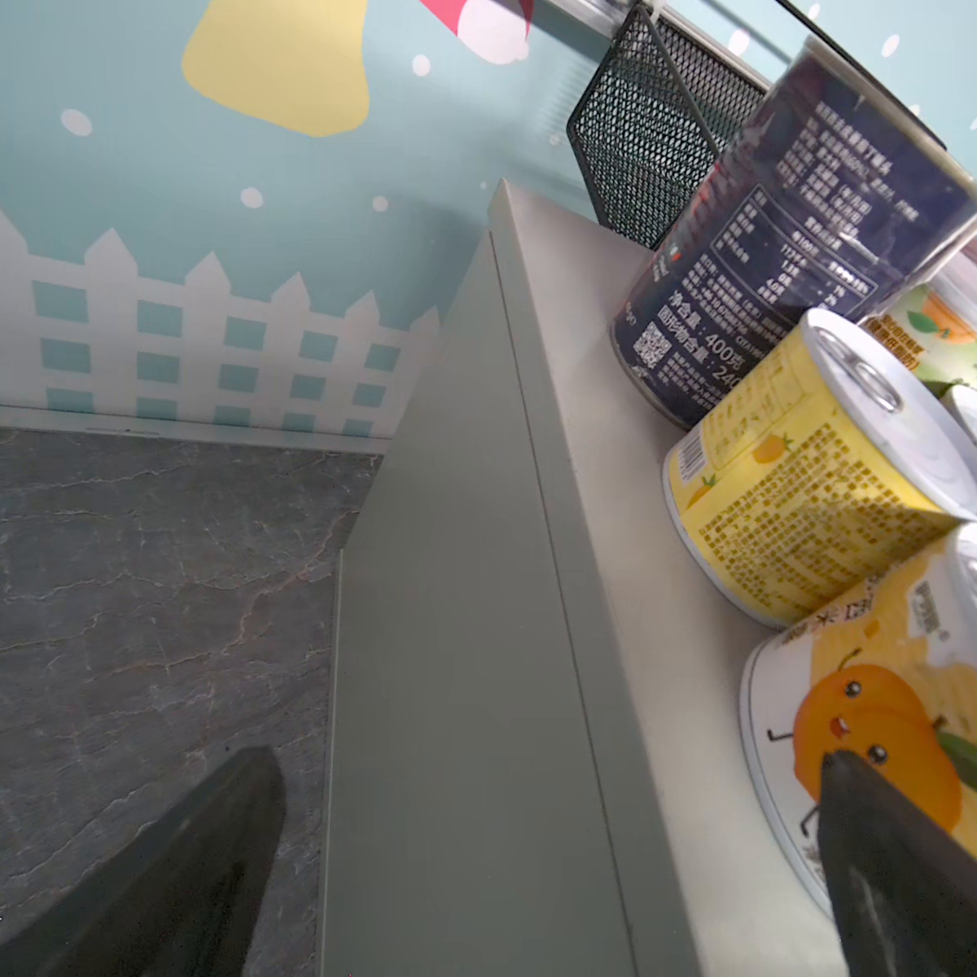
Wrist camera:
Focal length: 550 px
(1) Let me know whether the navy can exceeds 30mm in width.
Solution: yes
